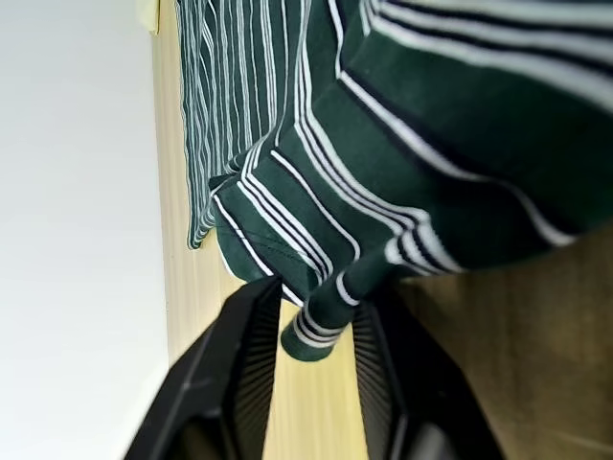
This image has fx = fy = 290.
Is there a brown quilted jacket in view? No.
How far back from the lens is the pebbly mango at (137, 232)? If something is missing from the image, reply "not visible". not visible
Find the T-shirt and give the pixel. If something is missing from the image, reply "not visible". (459, 163)
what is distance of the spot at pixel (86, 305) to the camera About 53.6 centimetres.
